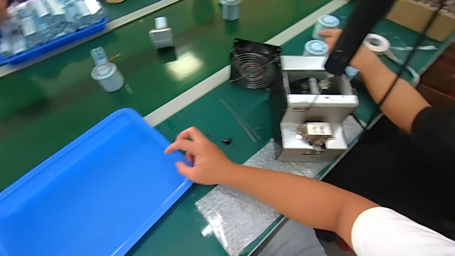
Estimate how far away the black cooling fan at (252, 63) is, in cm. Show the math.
Endpoints: (229, 62), (280, 62)
Actual size ≈ 12.8 cm
Apparent size = 280 - 229 = 51 px
Focal length ≈ 200 px
Distance from the camera = focal length · actual size / apparent size = 200 · 12.8 / 51 = 50.2 cm
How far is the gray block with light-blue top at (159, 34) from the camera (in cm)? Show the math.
Endpoints: (157, 17), (162, 48)
Actual size ≈ 10.2 cm
Apparent size = √((162 - 157)² + (48 - 17)²) = 31 px
Distance from the camera = focal length · actual size / apparent size = 200 · 10.2 / 31 = 65.8 cm
